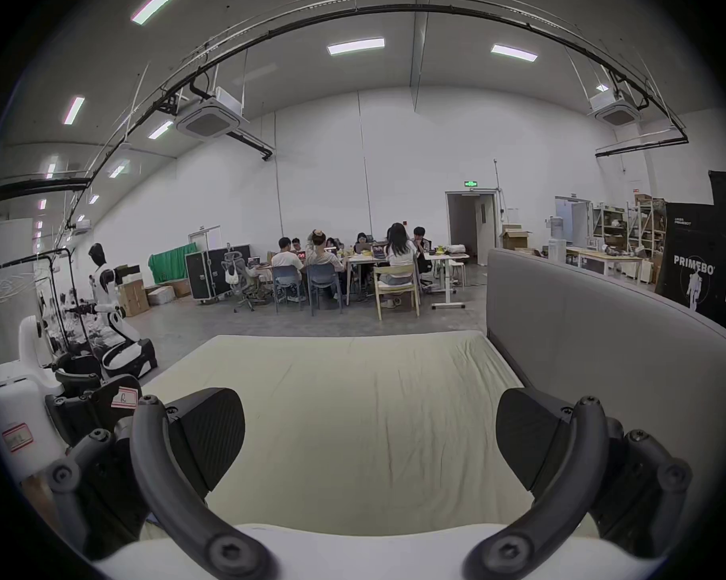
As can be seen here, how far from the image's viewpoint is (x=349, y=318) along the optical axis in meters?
3.224

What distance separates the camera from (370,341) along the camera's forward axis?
1.360m

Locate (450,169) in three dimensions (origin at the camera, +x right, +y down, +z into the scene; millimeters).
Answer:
(2309, -3204, 5192)

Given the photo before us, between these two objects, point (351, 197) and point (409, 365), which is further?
point (351, 197)

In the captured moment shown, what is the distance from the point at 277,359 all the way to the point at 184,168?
937.1 centimetres

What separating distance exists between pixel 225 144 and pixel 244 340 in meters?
7.722

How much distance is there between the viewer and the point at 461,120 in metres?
4.751

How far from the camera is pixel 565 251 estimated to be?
3.196 metres

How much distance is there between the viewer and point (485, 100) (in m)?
4.418

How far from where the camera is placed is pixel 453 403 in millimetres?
740

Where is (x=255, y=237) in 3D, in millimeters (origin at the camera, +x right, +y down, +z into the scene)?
(-3306, -1590, 6353)

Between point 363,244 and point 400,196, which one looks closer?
point 363,244

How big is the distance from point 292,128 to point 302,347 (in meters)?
6.737

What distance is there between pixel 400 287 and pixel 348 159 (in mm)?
4391

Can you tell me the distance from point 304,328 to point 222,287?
11.407ft

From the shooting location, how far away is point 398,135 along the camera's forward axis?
5131mm

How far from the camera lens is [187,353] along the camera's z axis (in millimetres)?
2336

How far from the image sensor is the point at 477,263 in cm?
659.2

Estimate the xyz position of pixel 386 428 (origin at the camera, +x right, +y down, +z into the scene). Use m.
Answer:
(0.077, 0.469, 0.678)

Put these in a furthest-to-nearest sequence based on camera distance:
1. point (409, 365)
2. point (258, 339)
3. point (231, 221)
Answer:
1. point (231, 221)
2. point (258, 339)
3. point (409, 365)

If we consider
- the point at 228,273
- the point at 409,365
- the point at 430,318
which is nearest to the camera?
the point at 409,365

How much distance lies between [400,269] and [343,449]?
2374 mm

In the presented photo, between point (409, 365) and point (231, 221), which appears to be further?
point (231, 221)
